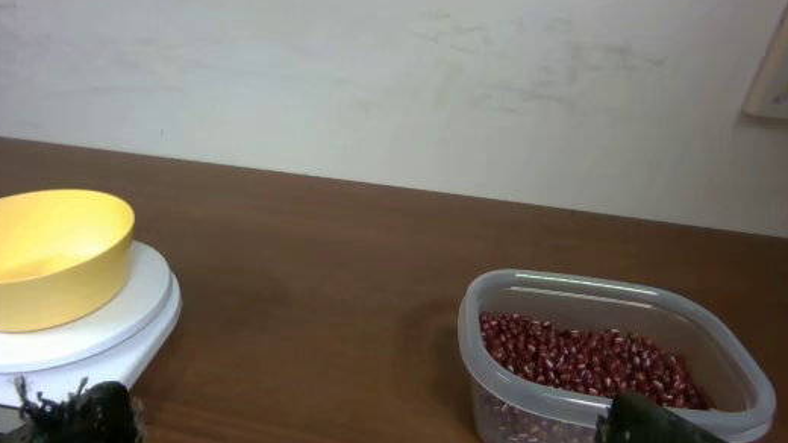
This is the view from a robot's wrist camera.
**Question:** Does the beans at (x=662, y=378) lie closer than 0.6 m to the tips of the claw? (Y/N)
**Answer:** Y

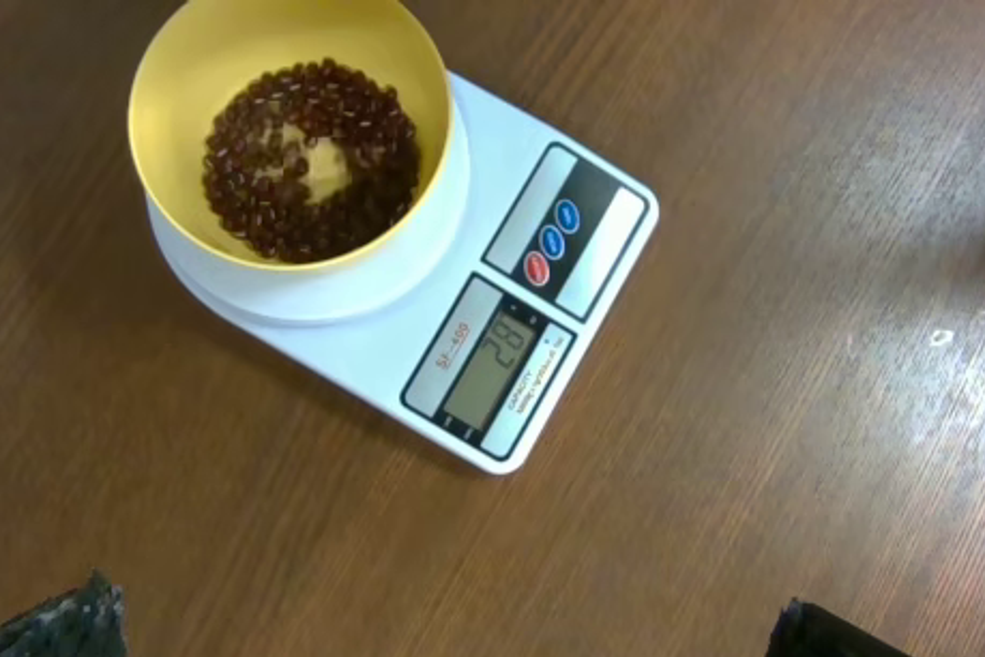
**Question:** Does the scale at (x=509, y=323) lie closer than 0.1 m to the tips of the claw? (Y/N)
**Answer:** N

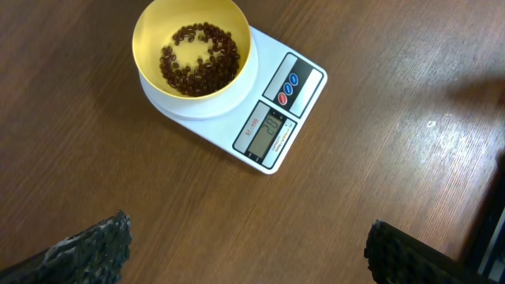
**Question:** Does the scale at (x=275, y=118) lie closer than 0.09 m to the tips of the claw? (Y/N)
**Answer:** N

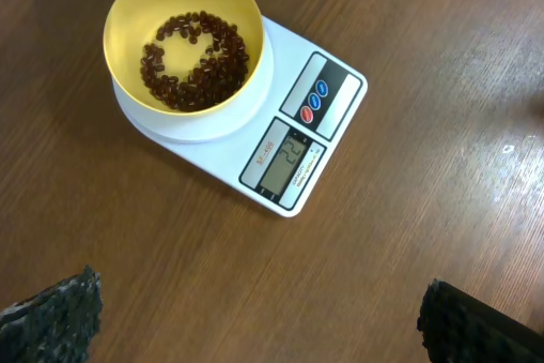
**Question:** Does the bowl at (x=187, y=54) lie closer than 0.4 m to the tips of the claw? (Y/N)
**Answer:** Y

